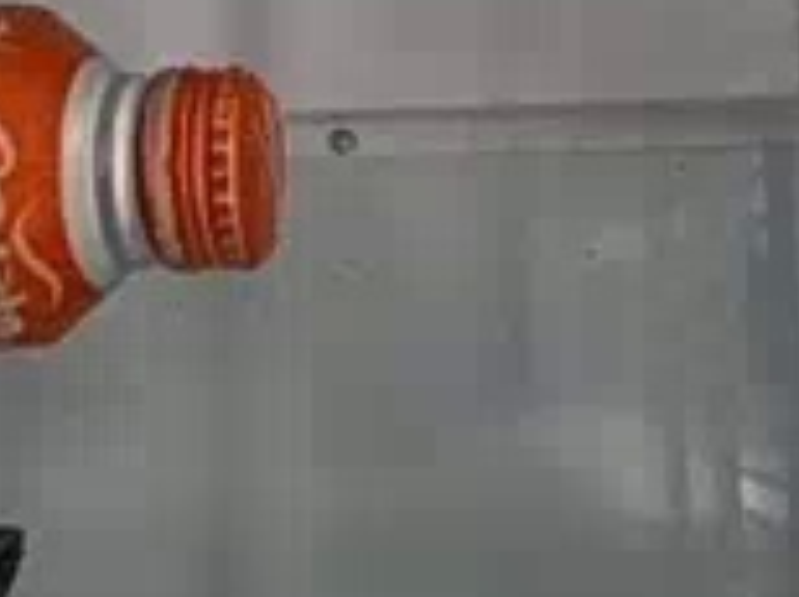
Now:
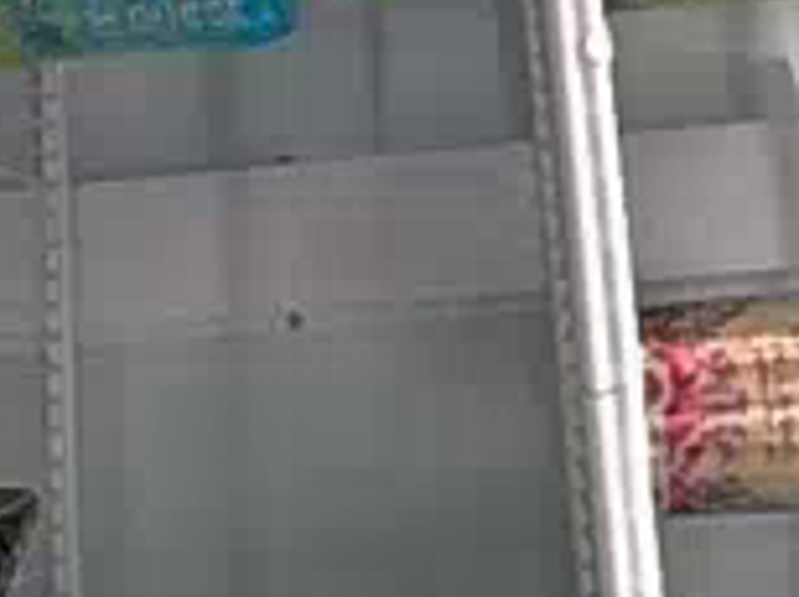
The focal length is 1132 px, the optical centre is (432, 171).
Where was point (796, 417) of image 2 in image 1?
out of view
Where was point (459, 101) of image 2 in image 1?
out of view
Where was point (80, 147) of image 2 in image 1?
out of view
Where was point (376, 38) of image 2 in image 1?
out of view
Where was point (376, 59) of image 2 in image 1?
out of view
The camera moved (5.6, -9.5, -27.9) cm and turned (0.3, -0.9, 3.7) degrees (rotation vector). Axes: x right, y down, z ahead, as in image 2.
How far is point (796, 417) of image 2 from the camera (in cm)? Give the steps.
Match in image 1: out of view, so can't triangulate
Estimated depth ≈ 32.5 cm
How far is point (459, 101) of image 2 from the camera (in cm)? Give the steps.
Match in image 1: out of view, so can't triangulate
Estimated depth ≈ 66.3 cm
